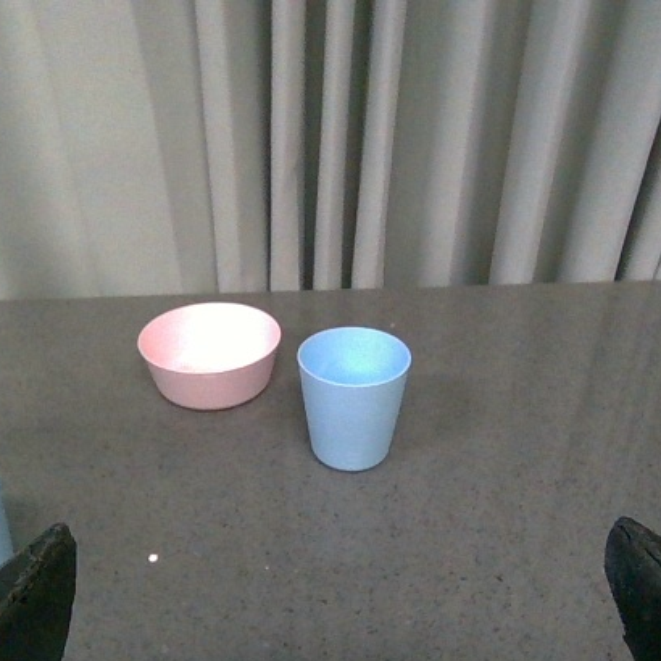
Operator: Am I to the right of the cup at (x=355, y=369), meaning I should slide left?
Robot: no
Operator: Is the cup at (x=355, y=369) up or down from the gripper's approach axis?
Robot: down
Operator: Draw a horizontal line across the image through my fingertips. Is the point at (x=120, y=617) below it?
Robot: yes
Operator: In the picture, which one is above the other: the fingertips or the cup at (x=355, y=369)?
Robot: the cup at (x=355, y=369)
